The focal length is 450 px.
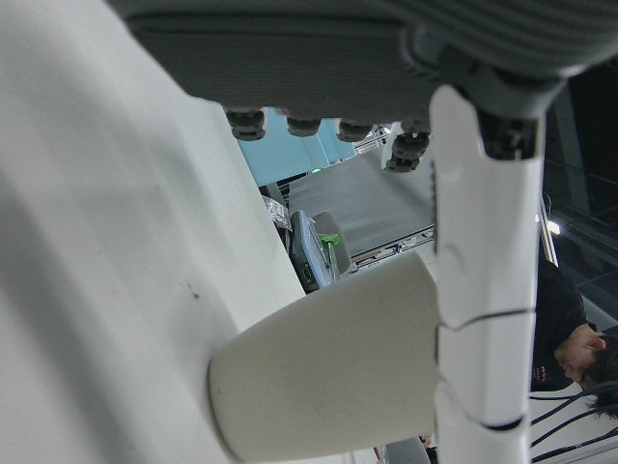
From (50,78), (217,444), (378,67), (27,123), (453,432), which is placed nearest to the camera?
(378,67)

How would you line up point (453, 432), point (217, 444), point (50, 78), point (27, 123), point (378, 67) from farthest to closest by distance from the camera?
point (217, 444), point (50, 78), point (27, 123), point (453, 432), point (378, 67)

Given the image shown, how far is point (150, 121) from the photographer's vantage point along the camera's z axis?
24.9 cm

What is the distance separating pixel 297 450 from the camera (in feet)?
0.61

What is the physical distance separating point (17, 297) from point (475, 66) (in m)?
0.11

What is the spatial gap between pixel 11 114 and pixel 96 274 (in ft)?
0.18

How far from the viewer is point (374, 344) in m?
0.17

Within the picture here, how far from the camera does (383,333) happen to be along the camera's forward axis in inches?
6.68

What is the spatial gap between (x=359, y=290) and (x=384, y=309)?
1.5 cm

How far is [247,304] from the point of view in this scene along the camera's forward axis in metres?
0.30

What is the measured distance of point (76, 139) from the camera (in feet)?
0.54

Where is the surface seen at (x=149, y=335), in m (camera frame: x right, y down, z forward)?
(-0.059, 0.039, 0.164)

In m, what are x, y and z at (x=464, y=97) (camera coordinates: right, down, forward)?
(0.026, -0.022, 0.074)

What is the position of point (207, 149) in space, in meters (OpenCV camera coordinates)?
(-0.081, -0.063, 0.349)

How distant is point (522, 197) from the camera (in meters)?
0.08

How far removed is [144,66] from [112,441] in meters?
0.23

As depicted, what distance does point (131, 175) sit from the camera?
20.1 centimetres

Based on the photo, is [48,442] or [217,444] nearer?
[48,442]

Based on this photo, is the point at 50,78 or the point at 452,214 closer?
the point at 452,214

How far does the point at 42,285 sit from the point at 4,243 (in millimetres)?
15

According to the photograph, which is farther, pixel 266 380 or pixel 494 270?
pixel 266 380

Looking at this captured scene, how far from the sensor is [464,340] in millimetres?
90

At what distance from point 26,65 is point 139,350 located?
105 millimetres
